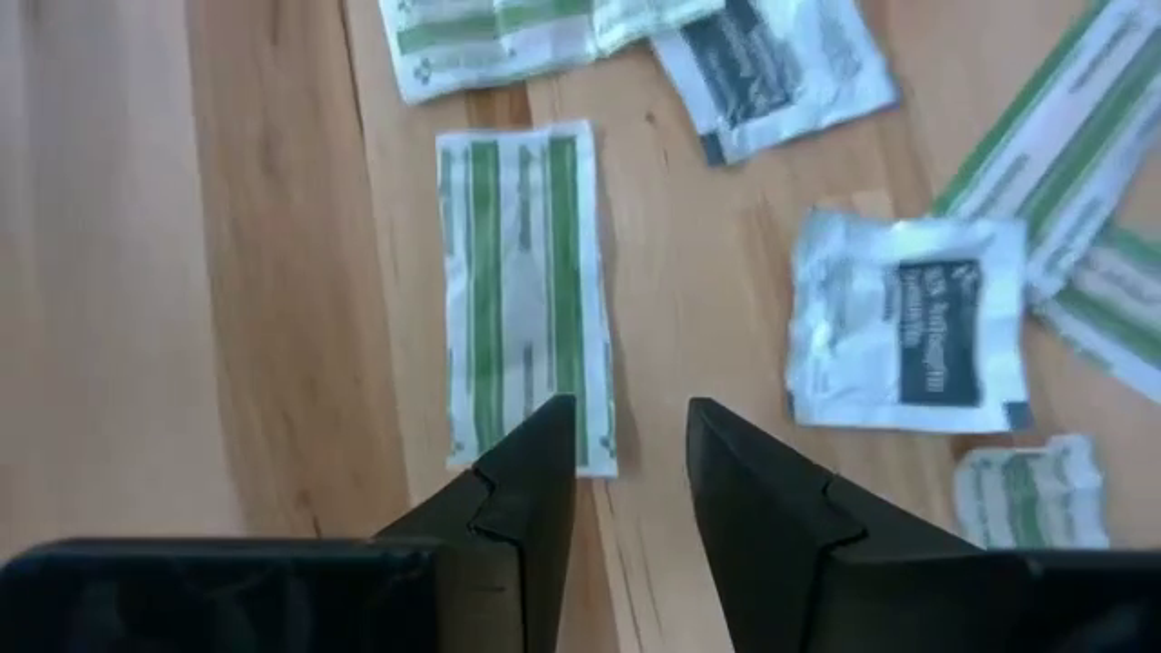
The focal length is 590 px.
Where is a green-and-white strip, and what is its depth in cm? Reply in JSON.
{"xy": [517, 289], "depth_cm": 14.8}
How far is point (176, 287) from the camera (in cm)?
14.9
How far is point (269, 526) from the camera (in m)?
0.14
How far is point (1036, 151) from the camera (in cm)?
15.0
